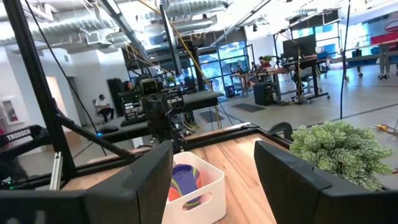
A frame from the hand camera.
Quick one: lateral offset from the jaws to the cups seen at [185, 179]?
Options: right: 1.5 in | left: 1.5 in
left: 1.5 in
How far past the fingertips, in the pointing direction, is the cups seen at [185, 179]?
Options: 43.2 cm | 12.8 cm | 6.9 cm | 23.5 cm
23.5 cm
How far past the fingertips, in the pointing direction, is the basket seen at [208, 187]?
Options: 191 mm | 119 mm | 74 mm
191 mm
